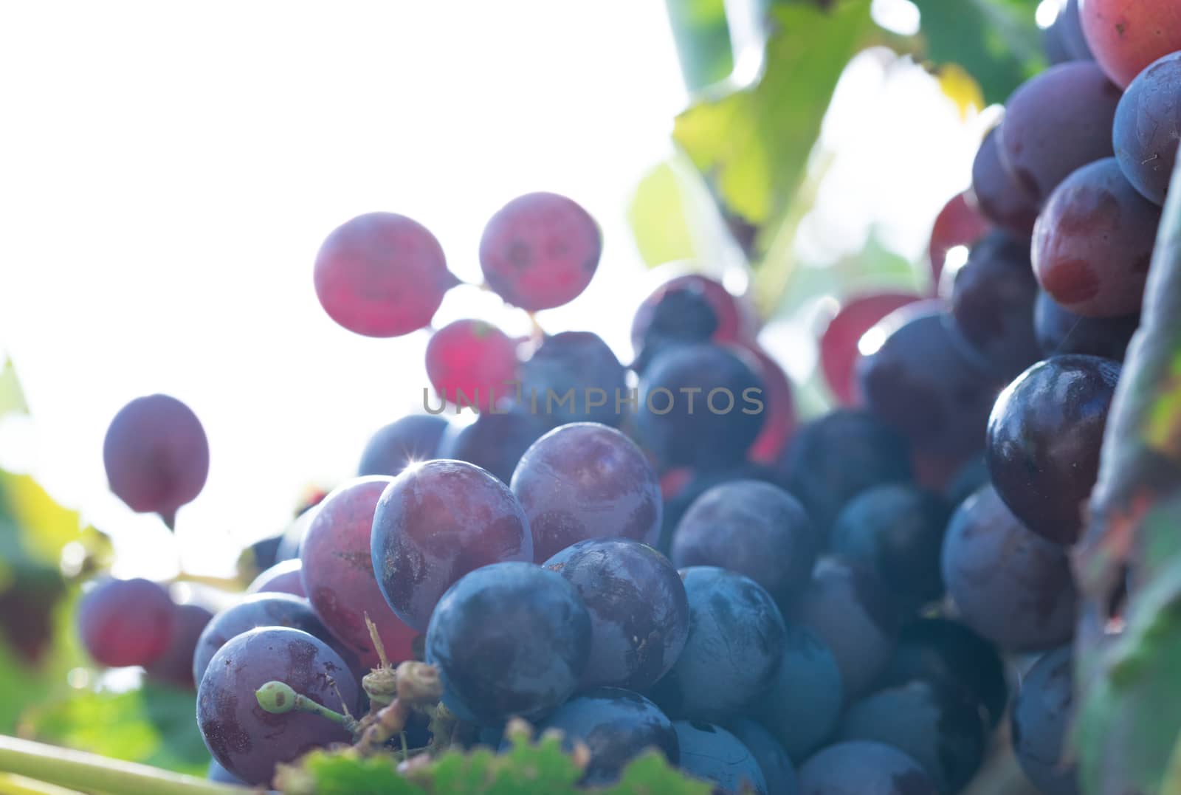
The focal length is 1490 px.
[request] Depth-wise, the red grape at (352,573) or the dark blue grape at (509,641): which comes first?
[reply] The dark blue grape.
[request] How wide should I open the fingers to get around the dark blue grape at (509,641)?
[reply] 17 millimeters.
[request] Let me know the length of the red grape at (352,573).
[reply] 21 millimeters.
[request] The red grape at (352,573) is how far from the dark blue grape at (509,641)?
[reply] 33 millimeters.
